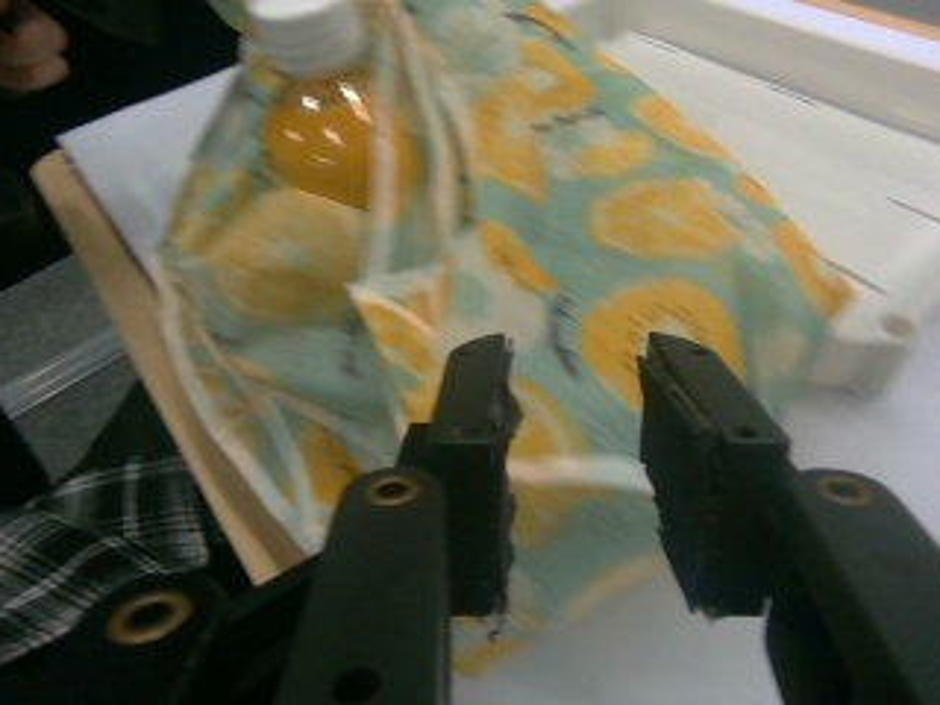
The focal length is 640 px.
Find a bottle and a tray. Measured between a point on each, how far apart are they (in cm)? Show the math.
Bottle: at (309, 30), depth ≈ 18.2 cm
Tray: at (915, 160), depth ≈ 35.9 cm
Gap across the image ≈ 28.4 cm
Depth gap = 35.9 - 18.2 = 17.7 cm
Straight-line distance = √(gap across the image² + depth gap²) = √(28.4² + 17.7²) = 33.5 cm
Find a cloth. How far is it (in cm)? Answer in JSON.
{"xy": [7, 571], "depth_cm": 33.6}
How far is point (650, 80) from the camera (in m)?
0.445
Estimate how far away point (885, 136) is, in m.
0.376
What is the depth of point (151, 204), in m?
0.423
